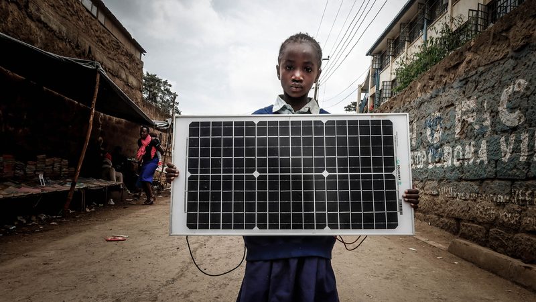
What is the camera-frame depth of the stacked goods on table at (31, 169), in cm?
623.0
